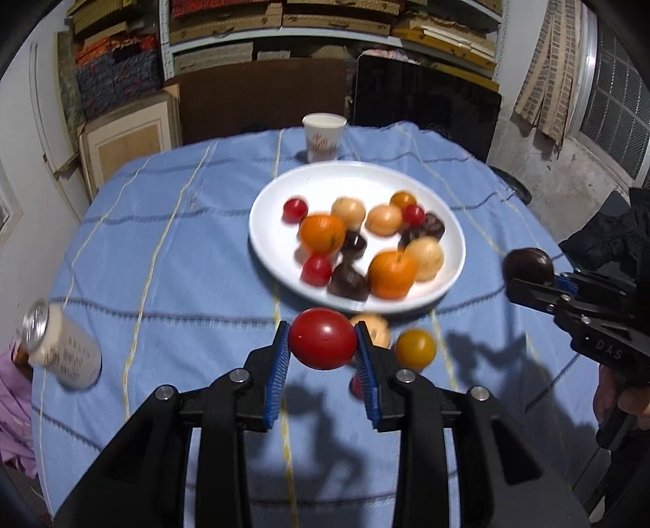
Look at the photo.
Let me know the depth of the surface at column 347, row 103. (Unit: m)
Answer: 1.087
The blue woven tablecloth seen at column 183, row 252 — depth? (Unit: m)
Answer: 0.275
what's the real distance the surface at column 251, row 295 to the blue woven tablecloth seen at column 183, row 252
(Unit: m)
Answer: 0.114
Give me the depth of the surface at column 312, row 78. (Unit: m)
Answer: 0.955
